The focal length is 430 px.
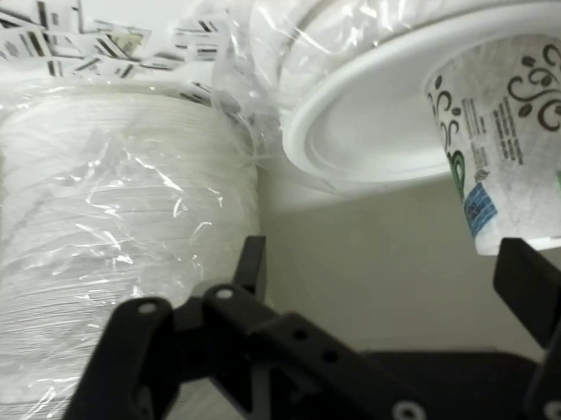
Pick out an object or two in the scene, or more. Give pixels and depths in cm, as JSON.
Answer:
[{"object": "coffee cup", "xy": [512, 140], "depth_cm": 22.0}, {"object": "white plate", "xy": [378, 134], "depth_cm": 34.2}]

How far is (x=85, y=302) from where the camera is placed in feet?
0.970

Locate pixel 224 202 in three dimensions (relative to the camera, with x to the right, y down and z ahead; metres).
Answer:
(-0.046, -0.006, 0.359)

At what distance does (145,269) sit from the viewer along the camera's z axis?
305 mm

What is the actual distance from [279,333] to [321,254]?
38.4cm

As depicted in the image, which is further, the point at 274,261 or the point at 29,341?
the point at 274,261

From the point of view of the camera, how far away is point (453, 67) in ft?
0.780

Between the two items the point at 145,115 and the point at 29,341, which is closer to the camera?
the point at 29,341

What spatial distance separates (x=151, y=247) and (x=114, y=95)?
4.97 inches

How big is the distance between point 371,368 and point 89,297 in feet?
0.869

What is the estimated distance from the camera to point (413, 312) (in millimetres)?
435

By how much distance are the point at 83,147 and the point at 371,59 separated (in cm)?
22.5

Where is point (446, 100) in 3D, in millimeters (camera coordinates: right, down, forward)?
(97, -64, 247)

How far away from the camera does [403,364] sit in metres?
0.090

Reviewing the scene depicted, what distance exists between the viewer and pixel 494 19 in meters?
0.202

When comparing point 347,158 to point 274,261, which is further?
point 274,261

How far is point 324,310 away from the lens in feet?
1.513

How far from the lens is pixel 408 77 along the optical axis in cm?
26.3
